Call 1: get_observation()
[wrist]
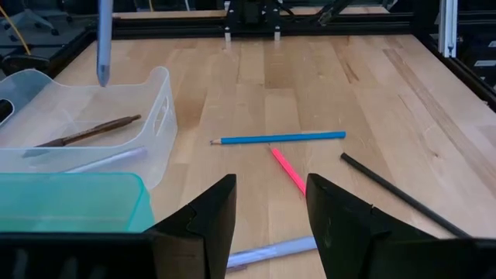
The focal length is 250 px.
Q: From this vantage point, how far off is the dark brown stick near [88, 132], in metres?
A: roughly 0.330 metres
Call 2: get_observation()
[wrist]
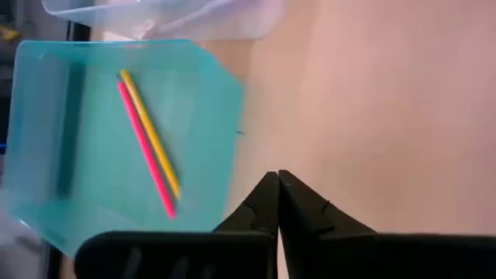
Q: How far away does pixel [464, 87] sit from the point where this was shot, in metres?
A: roughly 0.136 metres
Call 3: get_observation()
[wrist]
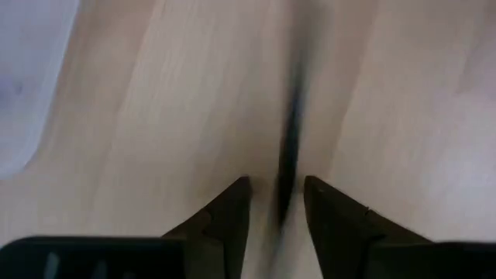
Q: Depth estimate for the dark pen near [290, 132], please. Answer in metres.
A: roughly 0.107 metres
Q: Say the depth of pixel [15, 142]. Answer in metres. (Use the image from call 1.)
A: roughly 0.320 metres
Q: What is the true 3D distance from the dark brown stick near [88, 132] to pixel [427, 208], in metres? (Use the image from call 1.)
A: roughly 0.408 metres
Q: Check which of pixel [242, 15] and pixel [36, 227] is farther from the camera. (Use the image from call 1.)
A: pixel [242, 15]
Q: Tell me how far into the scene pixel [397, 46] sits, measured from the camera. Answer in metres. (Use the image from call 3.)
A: roughly 0.111 metres
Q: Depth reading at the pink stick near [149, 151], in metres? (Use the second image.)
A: roughly 0.235 metres
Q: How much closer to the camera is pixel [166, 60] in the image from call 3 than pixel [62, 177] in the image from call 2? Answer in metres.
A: 0.184 metres
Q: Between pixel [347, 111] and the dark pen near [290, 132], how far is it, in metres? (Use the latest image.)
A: roughly 0.027 metres
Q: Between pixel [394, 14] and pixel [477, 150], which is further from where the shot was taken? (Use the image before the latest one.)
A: pixel [394, 14]
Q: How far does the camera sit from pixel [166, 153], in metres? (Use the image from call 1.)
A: roughly 0.297 metres
